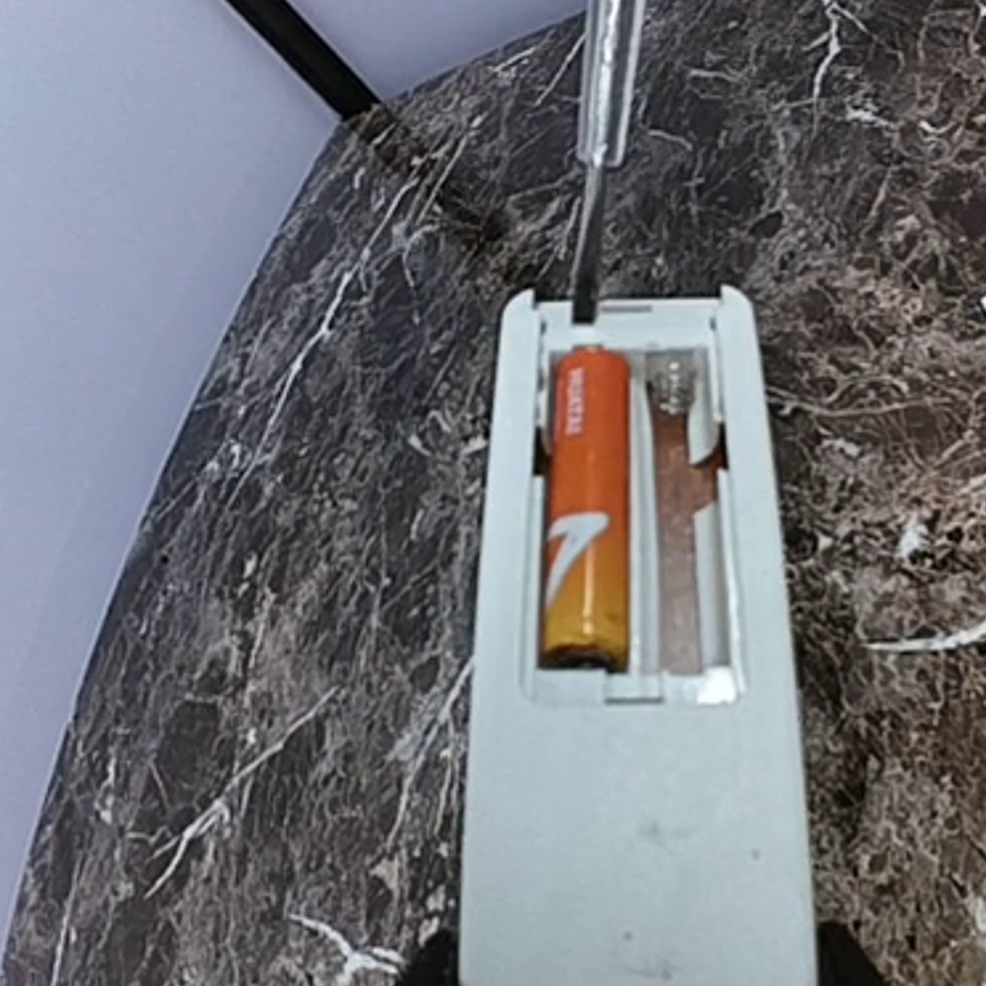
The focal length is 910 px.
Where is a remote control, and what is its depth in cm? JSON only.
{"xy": [637, 854], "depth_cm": 8.4}
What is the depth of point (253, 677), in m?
0.435
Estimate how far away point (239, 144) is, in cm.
72.4
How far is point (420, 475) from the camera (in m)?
0.440
